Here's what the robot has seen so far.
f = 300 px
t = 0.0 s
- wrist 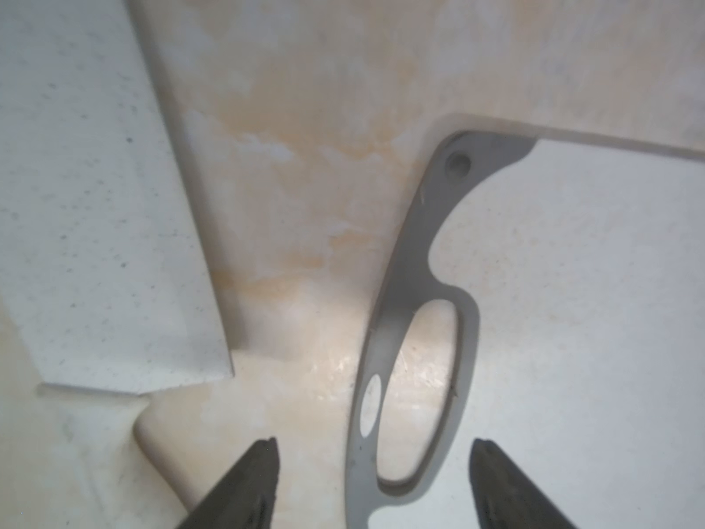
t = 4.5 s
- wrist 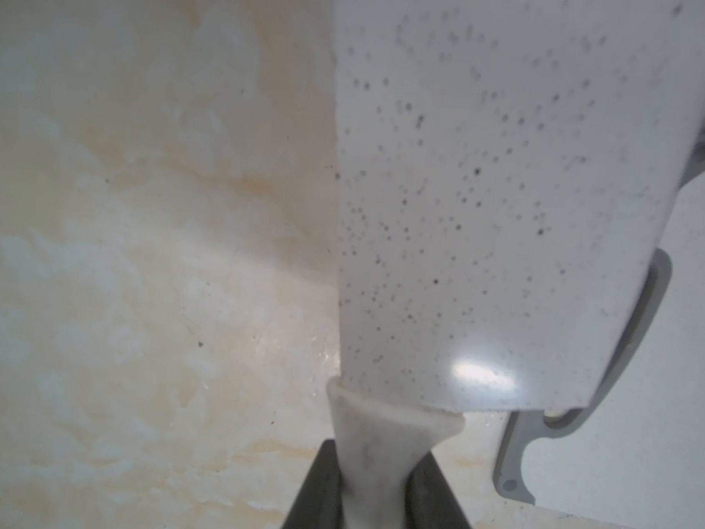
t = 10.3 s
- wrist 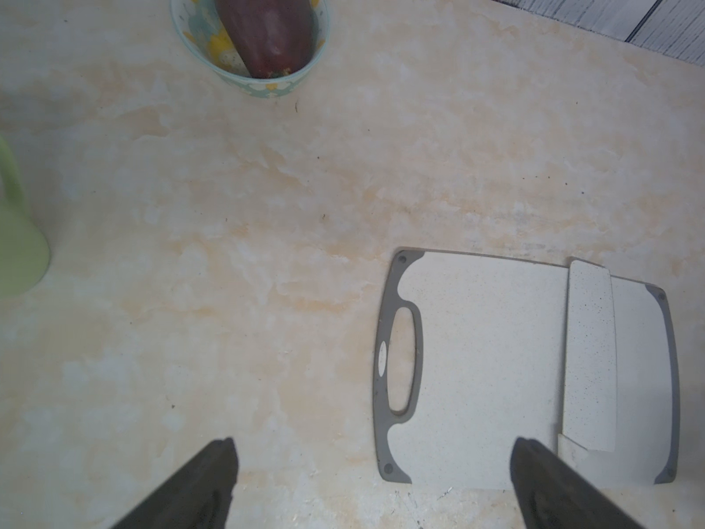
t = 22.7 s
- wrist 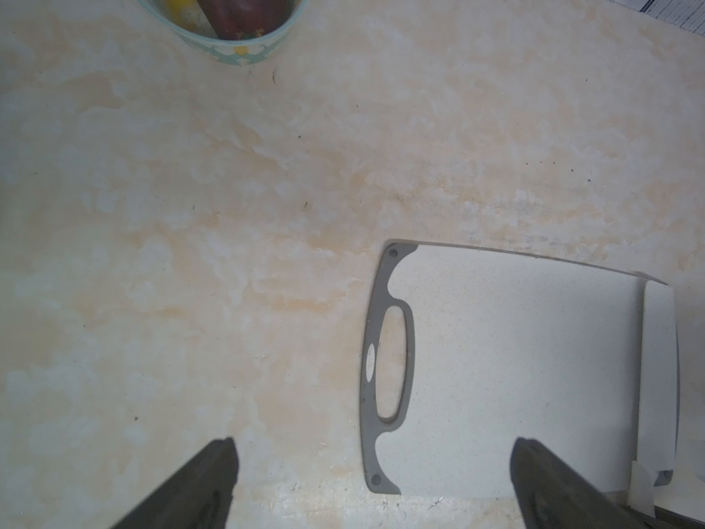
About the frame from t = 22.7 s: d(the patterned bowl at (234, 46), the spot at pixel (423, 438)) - 311 mm
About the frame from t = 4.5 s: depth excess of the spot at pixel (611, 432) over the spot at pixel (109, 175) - 44 mm
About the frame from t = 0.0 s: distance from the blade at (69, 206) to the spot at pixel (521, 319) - 155 mm
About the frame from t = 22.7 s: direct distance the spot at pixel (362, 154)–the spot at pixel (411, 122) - 58 mm
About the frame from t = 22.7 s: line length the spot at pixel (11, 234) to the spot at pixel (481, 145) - 376 mm
